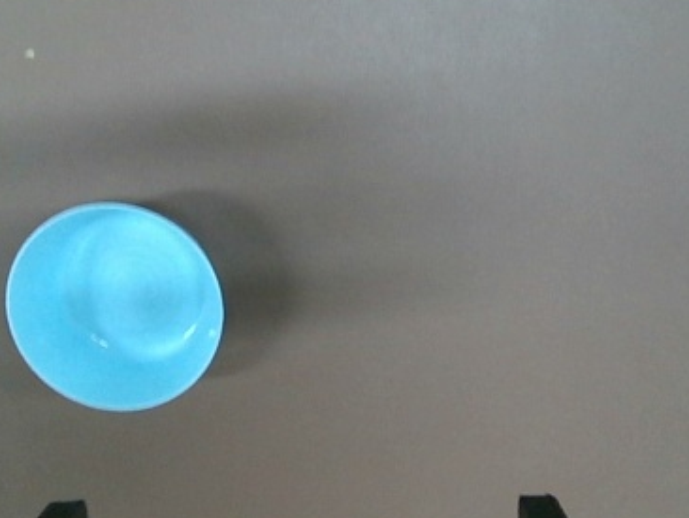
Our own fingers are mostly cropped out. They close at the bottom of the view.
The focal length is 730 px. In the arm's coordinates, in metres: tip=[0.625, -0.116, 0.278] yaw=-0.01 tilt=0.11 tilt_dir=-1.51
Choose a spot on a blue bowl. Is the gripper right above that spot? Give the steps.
Blue bowl: pixel (117, 307)
Going straight down, the gripper lands at: (326, 239)
Offset right in the picture ≈ -0.129 m
Offset up in the picture ≈ -0.040 m
Picture right, in the arm's axes = (cos(yaw), sin(yaw)) = (cos(-0.01), sin(-0.01)) = (1.000, -0.010)
Picture up, in the arm's axes = (-sin(yaw), cos(yaw)) = (0.010, 1.000)
Move = offset right × picture right + offset up × picture up = -0.129 × (1.000, -0.010) + (-0.040) × (0.010, 1.000) = (-0.129, -0.039) m
Goal = tip + move = (0.625, -0.116) + (-0.129, -0.039) = (0.496, -0.155) m
Distance to move = √((-0.129)² + (-0.039)²) = 0.135 m
Lined up (within 0.02 m)? 0.135 ≥ 0.02, so no
